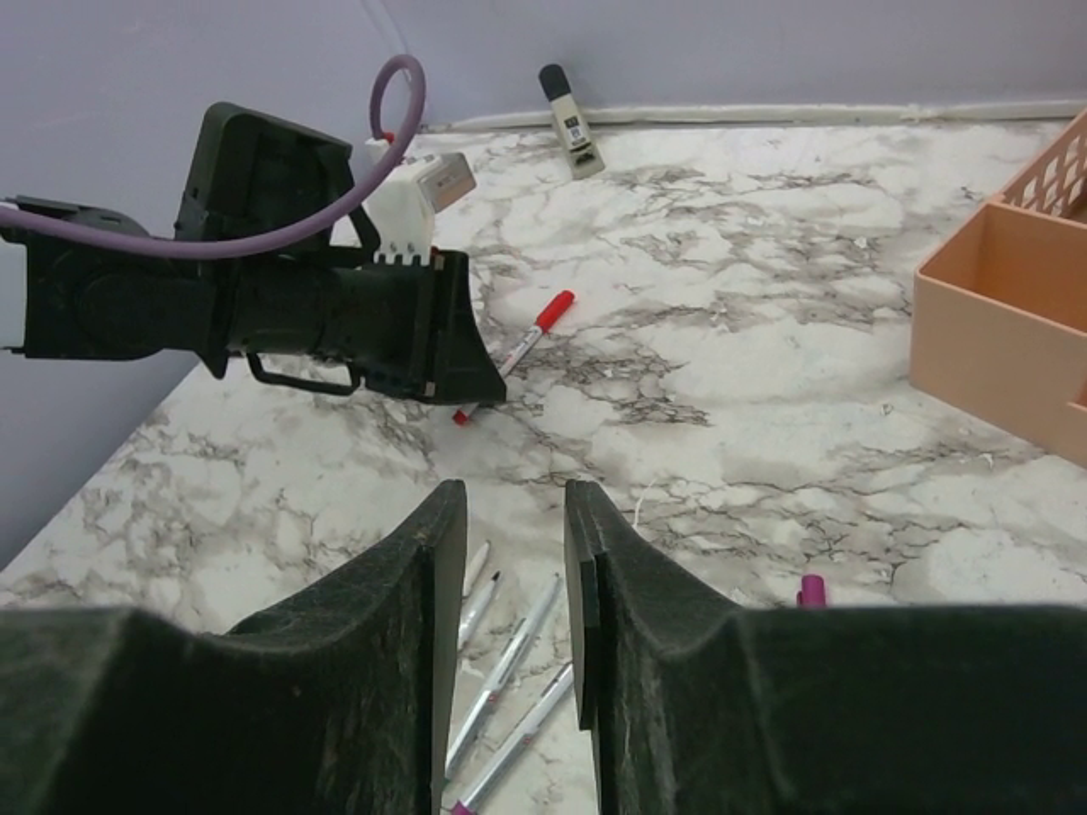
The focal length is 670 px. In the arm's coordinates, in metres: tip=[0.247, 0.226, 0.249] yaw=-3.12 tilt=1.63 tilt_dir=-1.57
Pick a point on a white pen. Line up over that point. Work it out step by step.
White pen: pixel (530, 623)
Going straight down, the gripper lands at: (704, 767)
Error right in the image ≈ -0.083 m
Error up in the image ≈ 0.082 m
Image right, in the arm's axes = (cos(yaw), sin(yaw)) = (cos(-3.12), sin(-3.12)) = (-1.000, -0.022)
Image up, in the arm's axes = (-sin(yaw), cos(yaw)) = (0.022, -1.000)
Move = error right × image right + error up × image up = -0.083 × (-1.000, -0.022) + 0.082 × (0.022, -1.000) = (0.085, -0.080) m
New position = tip + move = (0.247, 0.226) + (0.085, -0.080) = (0.332, 0.146) m
Length of the move = √(0.085² + (-0.080)²) = 0.117 m
Lined up already (within 0.02 m)? 0.117 ≥ 0.02, so no
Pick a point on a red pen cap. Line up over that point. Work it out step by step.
Red pen cap: pixel (564, 297)
Going straight down, the gripper lands at: (704, 767)
Error right in the image ≈ -0.049 m
Error up in the image ≈ 0.346 m
Image right, in the arm's axes = (cos(yaw), sin(yaw)) = (cos(-3.12), sin(-3.12)) = (-1.000, -0.022)
Image up, in the arm's axes = (-sin(yaw), cos(yaw)) = (0.022, -1.000)
Move = error right × image right + error up × image up = -0.049 × (-1.000, -0.022) + 0.346 × (0.022, -1.000) = (0.057, -0.345) m
New position = tip + move = (0.247, 0.226) + (0.057, -0.345) = (0.304, -0.119) m
Length of the move = √(0.057² + (-0.345)²) = 0.350 m
Lined up already (within 0.02 m)? 0.350 ≥ 0.02, so no
